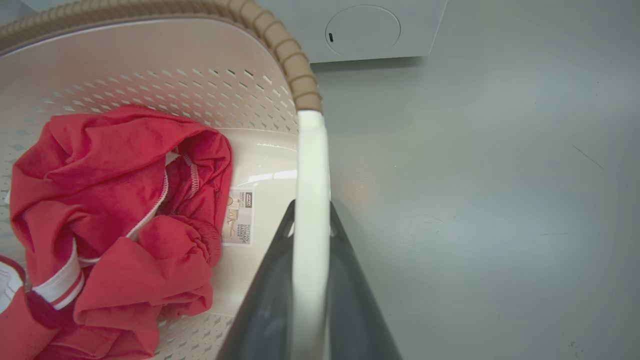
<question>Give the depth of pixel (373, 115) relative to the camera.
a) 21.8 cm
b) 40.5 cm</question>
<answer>a</answer>
